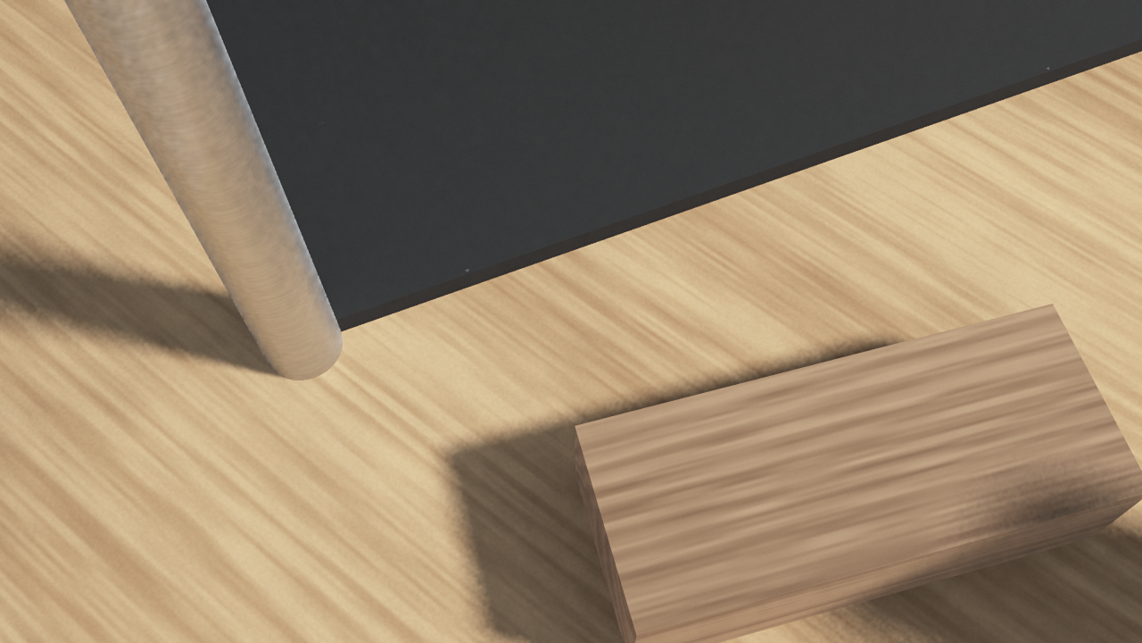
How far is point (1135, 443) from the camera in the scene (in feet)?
0.779

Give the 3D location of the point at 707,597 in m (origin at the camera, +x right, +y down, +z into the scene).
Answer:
(0.023, 0.047, 0.196)

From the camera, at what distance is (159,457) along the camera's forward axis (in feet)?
0.781

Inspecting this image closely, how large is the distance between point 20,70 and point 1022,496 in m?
0.250

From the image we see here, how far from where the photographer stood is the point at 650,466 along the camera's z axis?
207 millimetres

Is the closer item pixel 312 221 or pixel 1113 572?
pixel 1113 572

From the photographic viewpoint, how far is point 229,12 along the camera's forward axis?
287 mm

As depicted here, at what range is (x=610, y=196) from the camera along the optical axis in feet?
0.855

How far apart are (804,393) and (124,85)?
0.127m

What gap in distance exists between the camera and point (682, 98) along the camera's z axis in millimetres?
273

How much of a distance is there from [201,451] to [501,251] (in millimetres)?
76

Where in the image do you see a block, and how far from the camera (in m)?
(850,480), 0.206 m

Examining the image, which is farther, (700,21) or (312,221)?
(700,21)

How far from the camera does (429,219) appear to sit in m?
0.258

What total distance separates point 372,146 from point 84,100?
0.248 ft

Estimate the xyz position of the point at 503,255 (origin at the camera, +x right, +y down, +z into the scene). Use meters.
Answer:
(-0.015, -0.014, 0.253)

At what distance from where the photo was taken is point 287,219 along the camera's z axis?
204 millimetres

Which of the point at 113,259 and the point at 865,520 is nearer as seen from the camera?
the point at 865,520
